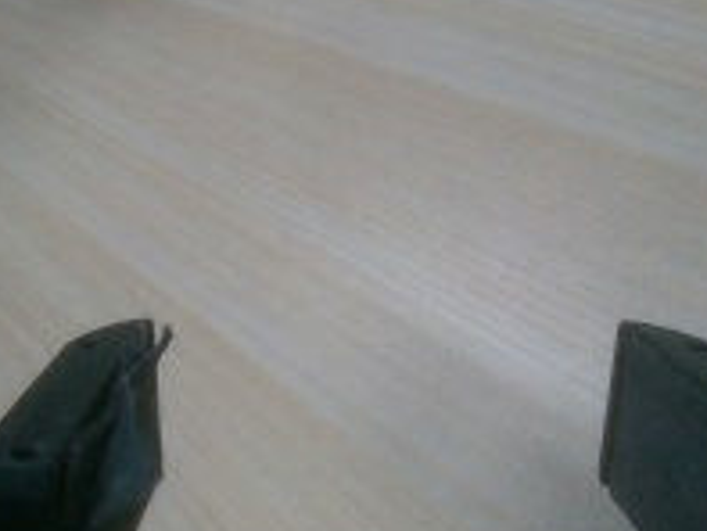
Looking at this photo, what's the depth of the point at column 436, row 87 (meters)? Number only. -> 0.199
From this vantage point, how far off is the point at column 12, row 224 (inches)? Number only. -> 9.5
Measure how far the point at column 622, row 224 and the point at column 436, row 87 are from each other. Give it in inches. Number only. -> 2.5
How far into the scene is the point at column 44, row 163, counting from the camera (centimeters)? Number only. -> 25.2
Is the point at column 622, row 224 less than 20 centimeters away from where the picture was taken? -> Yep.
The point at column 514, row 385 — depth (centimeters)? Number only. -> 14.9
